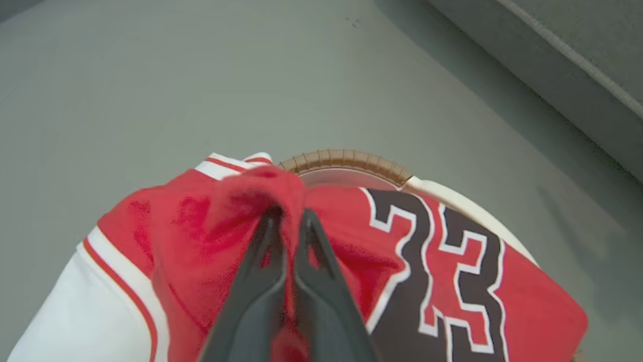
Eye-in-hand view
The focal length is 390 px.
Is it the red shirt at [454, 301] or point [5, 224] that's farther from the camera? point [5, 224]
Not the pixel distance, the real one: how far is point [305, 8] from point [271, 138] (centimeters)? 19.1
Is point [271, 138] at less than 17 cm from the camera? no
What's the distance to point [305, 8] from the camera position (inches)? 19.4
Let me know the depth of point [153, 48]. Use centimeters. 44.3
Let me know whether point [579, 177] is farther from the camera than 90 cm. no
